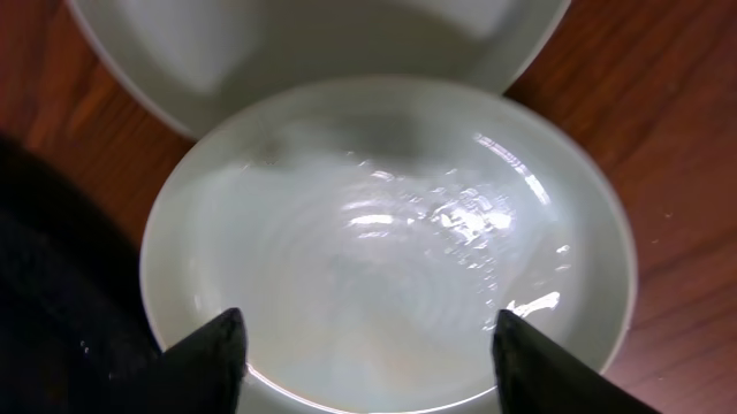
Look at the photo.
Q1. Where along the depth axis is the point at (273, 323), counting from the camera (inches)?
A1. 7.1 in

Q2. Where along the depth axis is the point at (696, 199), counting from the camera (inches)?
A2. 6.1 in

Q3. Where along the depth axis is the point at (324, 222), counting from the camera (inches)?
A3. 6.5 in

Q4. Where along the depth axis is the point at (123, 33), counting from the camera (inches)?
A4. 6.1 in

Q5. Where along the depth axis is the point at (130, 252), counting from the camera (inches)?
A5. 7.1 in

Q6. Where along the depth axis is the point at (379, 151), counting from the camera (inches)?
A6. 6.0 in

